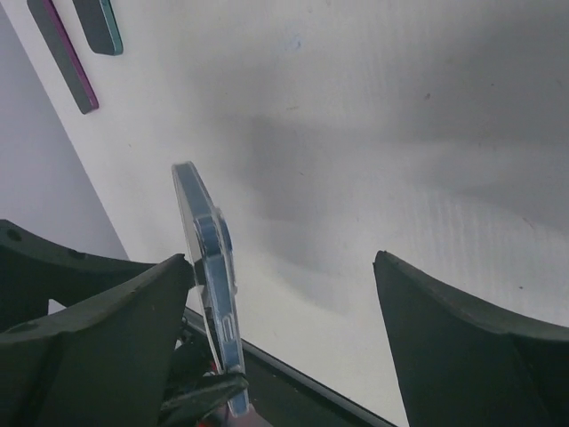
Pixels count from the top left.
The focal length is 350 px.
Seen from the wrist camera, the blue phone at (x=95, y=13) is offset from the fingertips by 17.7 centimetres to the left.
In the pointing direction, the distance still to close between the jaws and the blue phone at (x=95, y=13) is 27.0 centimetres.
